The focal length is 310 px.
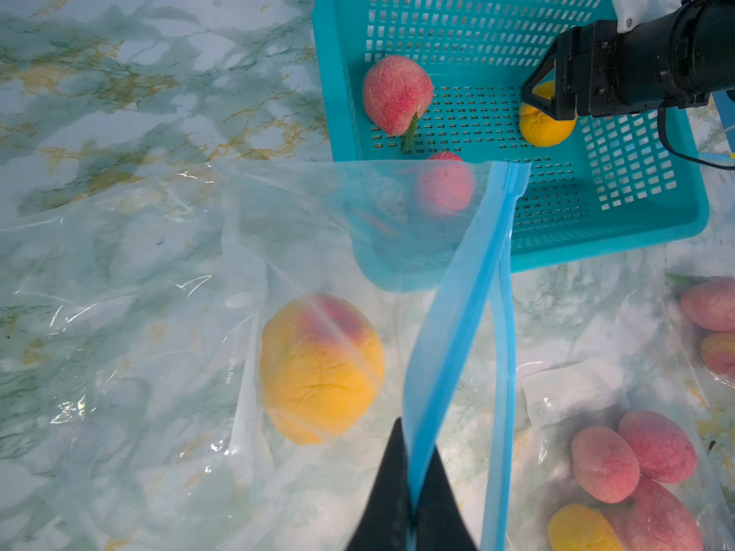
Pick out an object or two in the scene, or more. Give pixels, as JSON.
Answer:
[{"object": "clear zip-top bag", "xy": [331, 228]}]

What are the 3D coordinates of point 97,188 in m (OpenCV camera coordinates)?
(-0.228, -0.071, 0.291)

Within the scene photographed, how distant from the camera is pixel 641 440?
297 millimetres

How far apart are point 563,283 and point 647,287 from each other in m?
0.133

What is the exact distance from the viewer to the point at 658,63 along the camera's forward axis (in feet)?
0.617

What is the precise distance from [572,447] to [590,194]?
0.280m

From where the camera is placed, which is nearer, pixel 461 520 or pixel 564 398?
pixel 461 520

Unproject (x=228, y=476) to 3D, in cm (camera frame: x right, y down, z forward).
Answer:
(-11.3, 15.6, 28.2)

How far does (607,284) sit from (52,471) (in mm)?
554

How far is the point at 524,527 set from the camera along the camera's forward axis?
1.019 feet

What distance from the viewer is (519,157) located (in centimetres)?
35.0

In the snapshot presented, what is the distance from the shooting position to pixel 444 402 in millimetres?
82

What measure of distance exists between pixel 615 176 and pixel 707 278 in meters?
0.181

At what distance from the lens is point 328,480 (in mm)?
292

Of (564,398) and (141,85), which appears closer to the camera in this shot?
(141,85)

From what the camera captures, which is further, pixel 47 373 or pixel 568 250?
pixel 47 373

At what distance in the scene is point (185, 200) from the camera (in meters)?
0.300

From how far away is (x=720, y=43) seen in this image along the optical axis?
155mm
